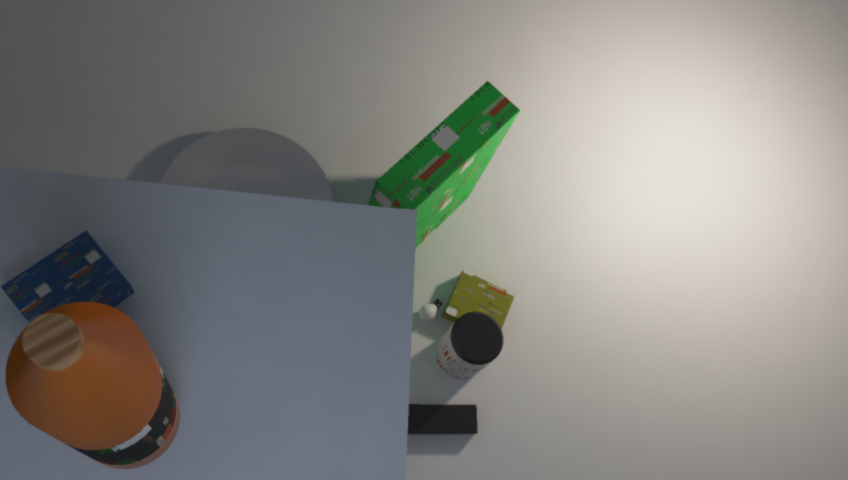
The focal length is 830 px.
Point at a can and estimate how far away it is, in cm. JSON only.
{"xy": [469, 345], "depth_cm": 112.1}
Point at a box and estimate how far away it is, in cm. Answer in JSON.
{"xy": [447, 161], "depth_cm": 101.0}
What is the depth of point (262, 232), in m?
0.84
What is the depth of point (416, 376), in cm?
120.5
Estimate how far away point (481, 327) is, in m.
1.13
